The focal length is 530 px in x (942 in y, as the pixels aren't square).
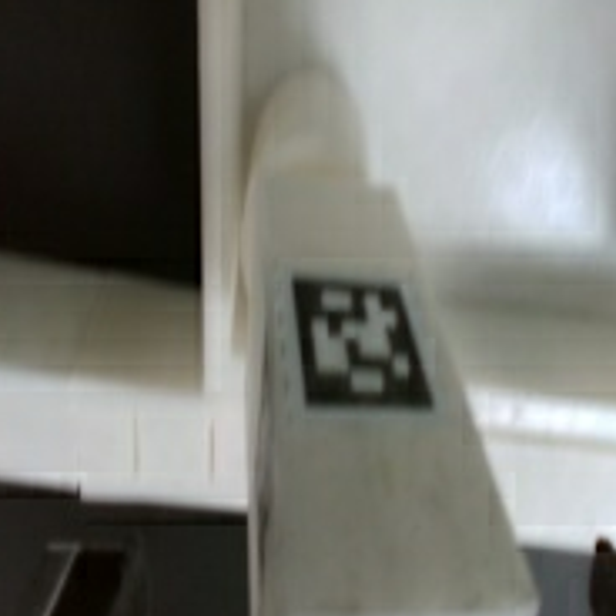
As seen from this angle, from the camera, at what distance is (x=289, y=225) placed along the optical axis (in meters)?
0.103

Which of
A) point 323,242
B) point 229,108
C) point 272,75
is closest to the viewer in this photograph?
point 323,242

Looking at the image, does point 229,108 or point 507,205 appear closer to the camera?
point 229,108

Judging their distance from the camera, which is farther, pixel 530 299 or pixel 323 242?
pixel 530 299

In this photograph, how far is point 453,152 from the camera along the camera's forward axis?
0.149m

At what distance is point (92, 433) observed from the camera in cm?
14.6

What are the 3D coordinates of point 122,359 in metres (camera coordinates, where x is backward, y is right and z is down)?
(-0.147, -0.050, 0.008)

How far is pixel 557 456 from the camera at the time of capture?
0.146 meters

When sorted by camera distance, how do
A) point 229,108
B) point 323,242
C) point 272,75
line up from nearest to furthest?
1. point 323,242
2. point 229,108
3. point 272,75

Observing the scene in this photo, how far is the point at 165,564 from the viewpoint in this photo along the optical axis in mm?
201

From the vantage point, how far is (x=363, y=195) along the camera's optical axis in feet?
0.368

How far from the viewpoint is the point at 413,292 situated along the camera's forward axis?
0.095 meters

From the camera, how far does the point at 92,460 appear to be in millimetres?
149

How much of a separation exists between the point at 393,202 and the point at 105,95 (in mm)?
84

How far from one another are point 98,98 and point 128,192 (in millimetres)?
17

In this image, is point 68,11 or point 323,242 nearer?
point 323,242

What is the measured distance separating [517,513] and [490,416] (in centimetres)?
2.2

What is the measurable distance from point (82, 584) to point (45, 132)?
0.321 ft

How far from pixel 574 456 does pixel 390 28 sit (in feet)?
0.276

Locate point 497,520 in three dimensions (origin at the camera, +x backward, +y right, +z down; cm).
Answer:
(-6.8, 2.5, 1.6)

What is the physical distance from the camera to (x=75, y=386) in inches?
5.60

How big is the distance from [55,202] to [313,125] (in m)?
0.080

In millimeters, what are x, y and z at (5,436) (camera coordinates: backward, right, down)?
(-147, -81, 19)
